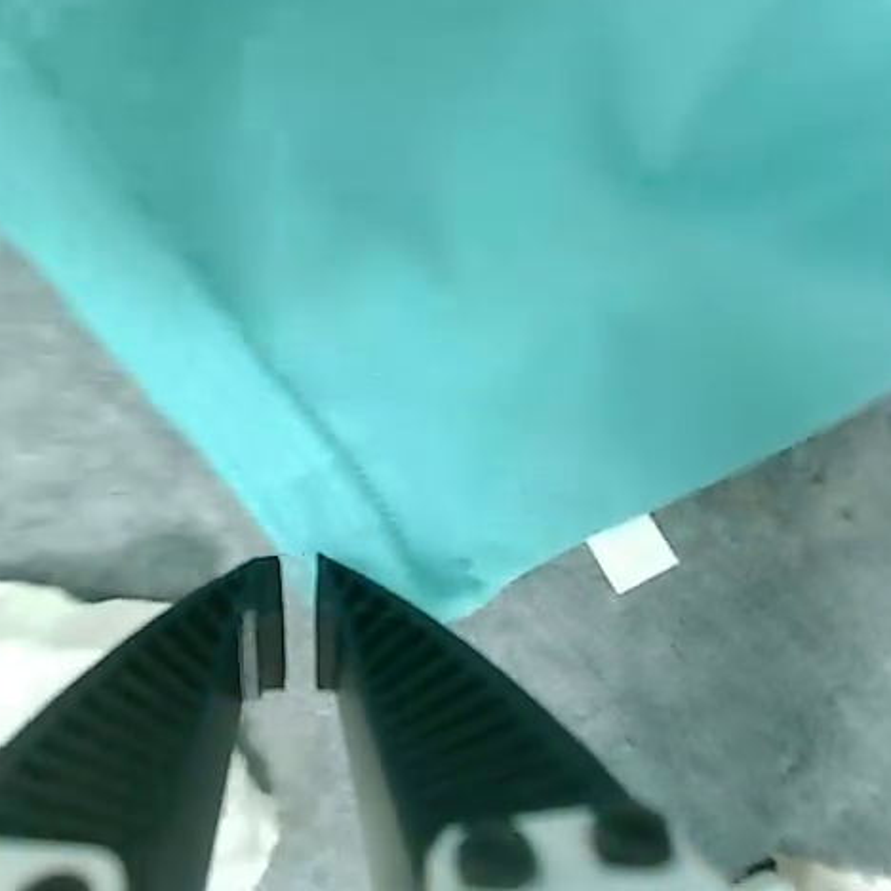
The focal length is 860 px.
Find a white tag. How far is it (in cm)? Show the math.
Position in the image: (633, 554)
Endpoints: (601, 568), (663, 535)
Apparent size = sqrt((663 - 601)^2 + (568 - 535)^2) = 70 px
Actual size ≈ 1.6 cm
Depth = focal length * actual size / apparent size = 860 * 1.6 / 70 = 19.7 cm
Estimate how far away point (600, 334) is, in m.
0.166
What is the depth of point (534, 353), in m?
0.164
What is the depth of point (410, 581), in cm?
18.7
